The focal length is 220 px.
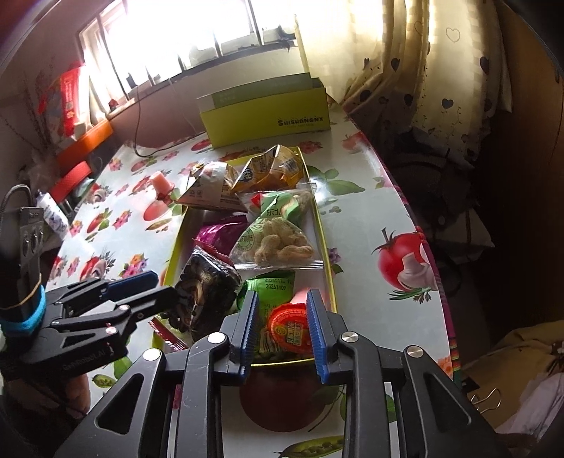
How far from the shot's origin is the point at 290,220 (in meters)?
0.184

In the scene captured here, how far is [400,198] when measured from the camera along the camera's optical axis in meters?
0.233

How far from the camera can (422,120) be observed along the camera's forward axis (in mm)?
549

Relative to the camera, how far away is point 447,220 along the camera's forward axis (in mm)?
476

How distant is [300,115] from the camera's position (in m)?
0.390

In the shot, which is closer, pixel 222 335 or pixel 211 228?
pixel 222 335

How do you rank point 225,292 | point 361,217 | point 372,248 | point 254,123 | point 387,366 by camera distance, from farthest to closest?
point 254,123
point 361,217
point 372,248
point 225,292
point 387,366

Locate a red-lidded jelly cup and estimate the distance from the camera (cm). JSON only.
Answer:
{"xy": [291, 326], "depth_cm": 13.3}

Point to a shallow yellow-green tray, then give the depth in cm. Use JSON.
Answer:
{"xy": [323, 247], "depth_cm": 17.8}

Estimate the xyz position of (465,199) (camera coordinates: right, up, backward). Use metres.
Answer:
(0.539, 0.119, -0.455)

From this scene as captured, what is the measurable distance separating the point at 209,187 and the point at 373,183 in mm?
211

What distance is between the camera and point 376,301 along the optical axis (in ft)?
0.560

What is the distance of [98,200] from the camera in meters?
0.462

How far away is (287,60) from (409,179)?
1.692ft

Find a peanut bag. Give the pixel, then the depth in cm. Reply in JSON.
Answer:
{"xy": [279, 241], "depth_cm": 18.3}

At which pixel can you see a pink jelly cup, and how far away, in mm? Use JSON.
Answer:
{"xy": [160, 183], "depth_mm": 354}

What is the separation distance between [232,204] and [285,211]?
0.096 m

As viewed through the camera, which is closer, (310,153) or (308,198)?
(308,198)

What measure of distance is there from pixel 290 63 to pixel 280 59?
0.123 ft

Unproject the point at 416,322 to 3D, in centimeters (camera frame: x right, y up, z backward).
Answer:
(11.4, -7.0, -14.7)

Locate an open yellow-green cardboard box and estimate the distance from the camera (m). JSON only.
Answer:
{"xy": [264, 120], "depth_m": 0.403}

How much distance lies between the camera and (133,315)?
118 mm
